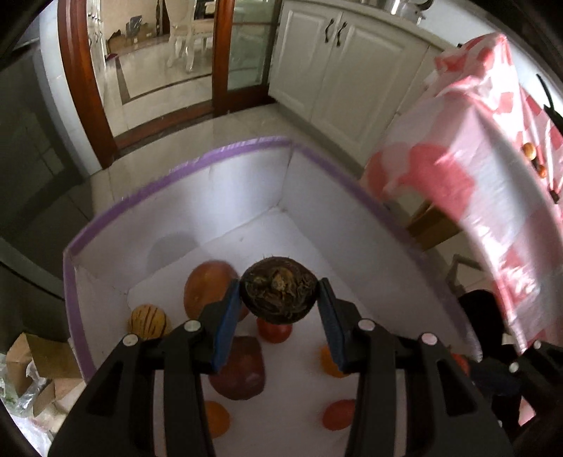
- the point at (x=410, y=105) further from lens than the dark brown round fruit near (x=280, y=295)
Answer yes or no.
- Yes
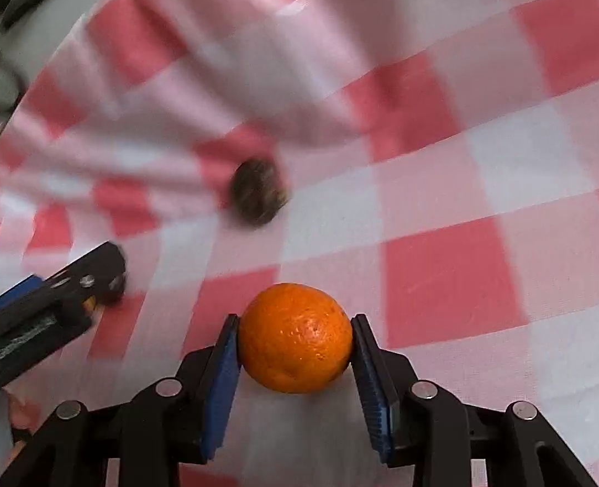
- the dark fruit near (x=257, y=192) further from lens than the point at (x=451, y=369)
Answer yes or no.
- Yes
